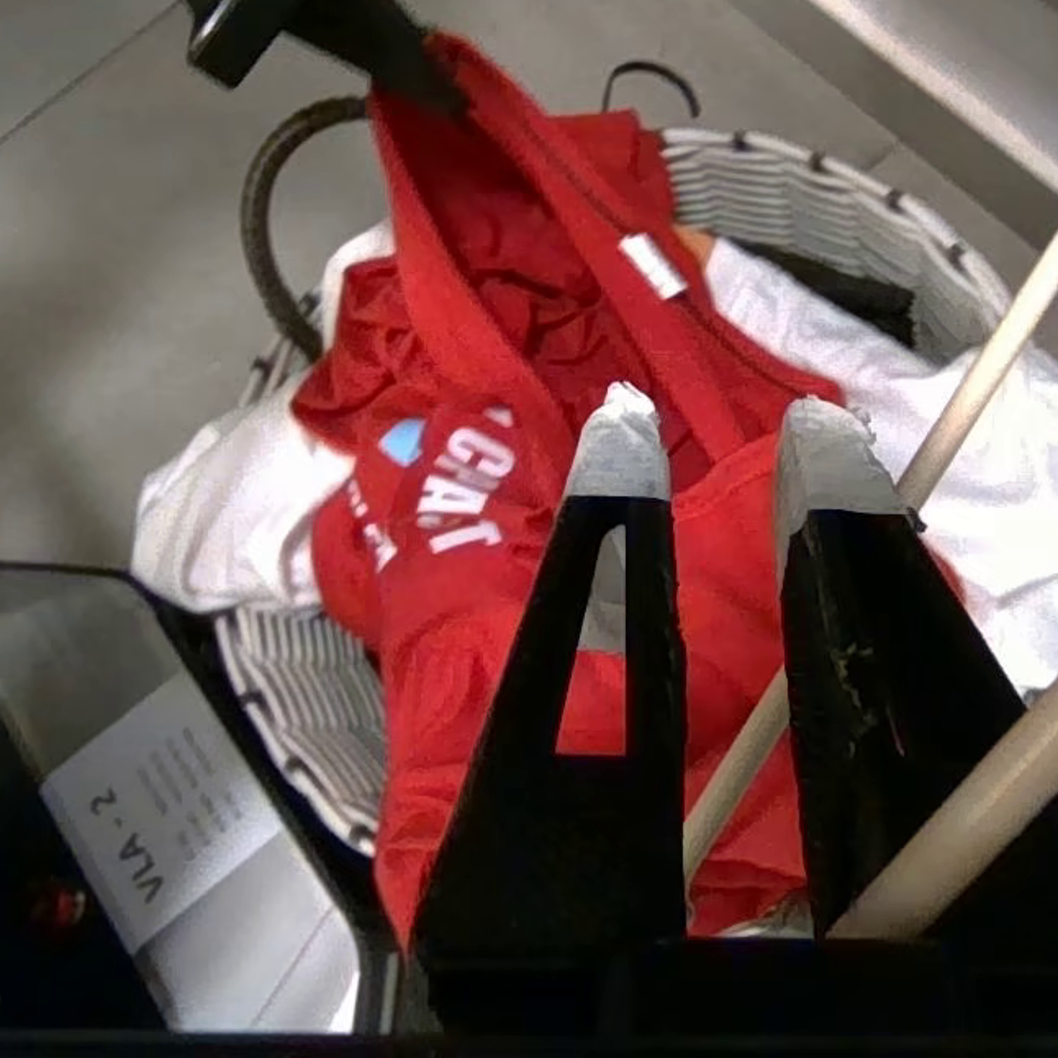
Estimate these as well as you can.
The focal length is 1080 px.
**If the laundry basket located at (777, 195) swapped spots with whatever lies at the centre of the frame, would the laundry basket located at (777, 195) head right or left? Return JSON.**
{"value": "left"}

**If the camera had to face away from the paper label located at (158, 801), which way would it rotate, left or right? Return JSON.**
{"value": "right"}

